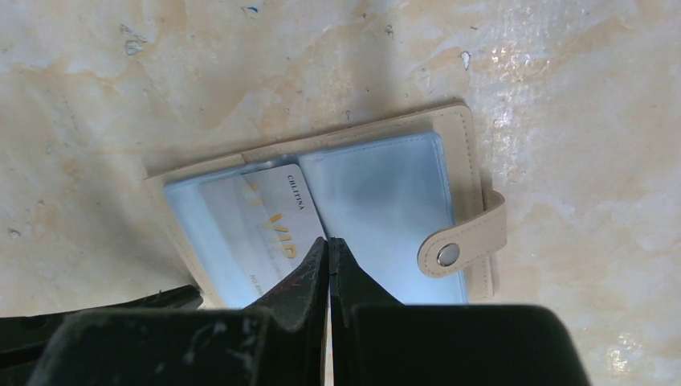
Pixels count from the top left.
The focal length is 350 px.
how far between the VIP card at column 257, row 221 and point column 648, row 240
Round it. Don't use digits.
eighteen centimetres
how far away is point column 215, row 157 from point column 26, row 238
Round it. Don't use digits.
sixteen centimetres
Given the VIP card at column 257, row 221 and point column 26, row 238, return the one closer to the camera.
the VIP card at column 257, row 221
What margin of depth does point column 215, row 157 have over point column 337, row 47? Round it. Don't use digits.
three centimetres
